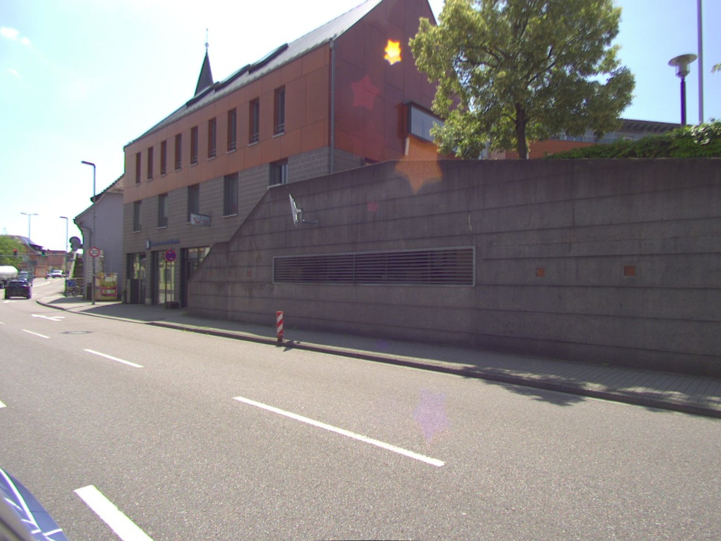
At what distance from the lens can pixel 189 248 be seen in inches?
879

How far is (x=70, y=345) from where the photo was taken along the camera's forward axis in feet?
34.0

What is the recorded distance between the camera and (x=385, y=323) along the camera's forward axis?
10.9 m

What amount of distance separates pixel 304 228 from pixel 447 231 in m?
4.87

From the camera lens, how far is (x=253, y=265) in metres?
14.9

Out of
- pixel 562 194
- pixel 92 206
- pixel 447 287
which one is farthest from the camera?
pixel 92 206

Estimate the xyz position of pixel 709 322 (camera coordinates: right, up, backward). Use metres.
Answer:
(5.20, -0.75, -6.55)

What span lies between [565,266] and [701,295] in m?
2.04

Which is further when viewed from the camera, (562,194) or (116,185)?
(116,185)

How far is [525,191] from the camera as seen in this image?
8523 mm

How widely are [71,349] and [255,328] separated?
4.93 m

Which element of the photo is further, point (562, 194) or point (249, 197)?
point (249, 197)

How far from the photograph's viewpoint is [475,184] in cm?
925

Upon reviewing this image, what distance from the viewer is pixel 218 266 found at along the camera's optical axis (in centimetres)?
1635

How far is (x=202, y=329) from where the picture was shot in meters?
13.7

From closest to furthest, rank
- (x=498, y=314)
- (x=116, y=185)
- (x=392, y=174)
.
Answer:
1. (x=498, y=314)
2. (x=392, y=174)
3. (x=116, y=185)

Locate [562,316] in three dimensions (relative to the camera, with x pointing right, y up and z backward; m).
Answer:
(3.63, -0.80, -8.00)

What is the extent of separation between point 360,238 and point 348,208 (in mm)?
924

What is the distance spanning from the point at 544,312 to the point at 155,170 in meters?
23.2

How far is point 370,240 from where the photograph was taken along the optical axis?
11.3 meters

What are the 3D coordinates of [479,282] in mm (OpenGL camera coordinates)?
(2435, -249, -9152)

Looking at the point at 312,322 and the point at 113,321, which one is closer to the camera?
the point at 312,322

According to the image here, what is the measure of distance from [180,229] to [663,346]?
21483 mm
